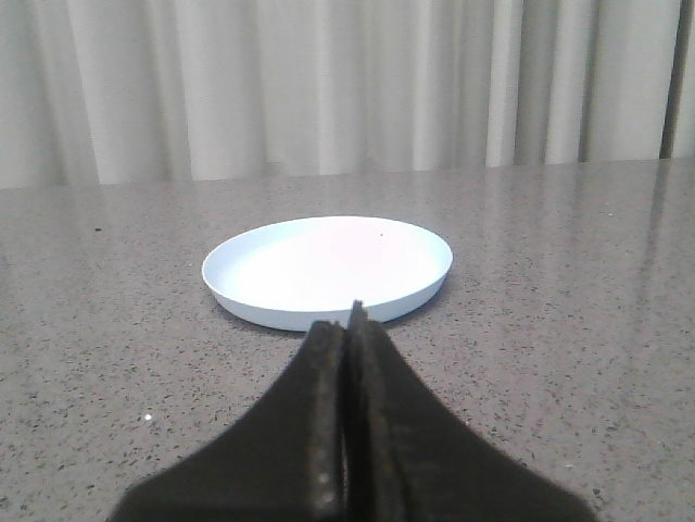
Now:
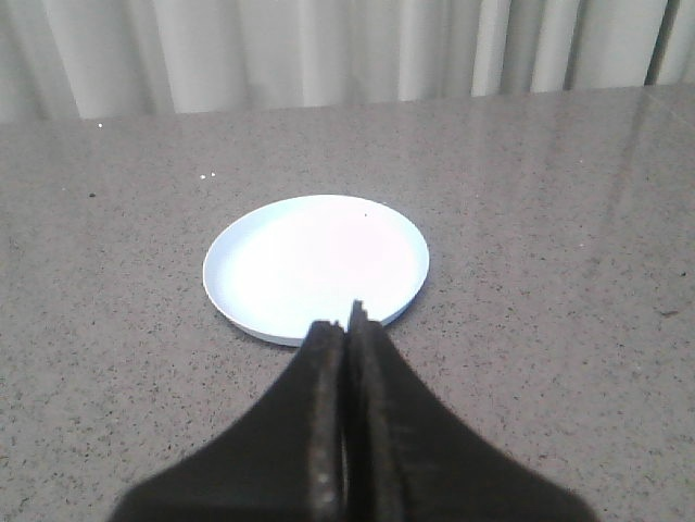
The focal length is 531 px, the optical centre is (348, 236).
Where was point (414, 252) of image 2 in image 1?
[433, 252]
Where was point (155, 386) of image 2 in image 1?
[133, 366]
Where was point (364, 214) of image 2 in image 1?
[380, 234]
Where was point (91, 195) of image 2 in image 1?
[97, 229]
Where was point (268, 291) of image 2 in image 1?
[273, 293]
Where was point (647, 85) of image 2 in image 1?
[664, 158]
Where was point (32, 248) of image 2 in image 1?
[24, 264]
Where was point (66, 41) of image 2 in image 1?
[96, 107]
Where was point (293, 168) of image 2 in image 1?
[307, 211]
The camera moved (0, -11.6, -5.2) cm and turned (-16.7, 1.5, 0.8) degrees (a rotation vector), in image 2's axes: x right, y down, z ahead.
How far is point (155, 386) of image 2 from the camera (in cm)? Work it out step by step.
Match in image 1: (133, 366)
Lens distortion: small
With the camera's turn undone = (133, 366) rotated by (16.7, -1.5, -0.8) degrees = (124, 212)
Disparity in y = 212 − 386 = -174 px
Pixels from centre = 212 − 236 = -24 px
Depth = (focal length × move down − pixels from centre × move ahead) ÷ disparity = (531 × (-11.6) − (-24) × (-5.2)) ÷ (-174) = (-6159.6 − 124.8) ÷ (-174) = -6284.4 ÷ (-174) = 36.1 cm
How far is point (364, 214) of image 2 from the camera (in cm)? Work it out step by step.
Match in image 1: (380, 234)
Lens distortion: small
With the camera's turn undone = (380, 234) rotated by (16.7, -1.5, -0.8) degrees = (366, 74)
Disparity in y = 74 − 214 = -140 px
Pixels from centre = 74 − 236 = -162 px
Depth = (focal length × move down − pixels from centre × move ahead) ÷ disparity = (531 × (-11.6) − (-162) × (-5.2)) ÷ (-140) = (-6159.6 − 842.4) ÷ (-140) = -7002 ÷ (-140) = 50.0 cm
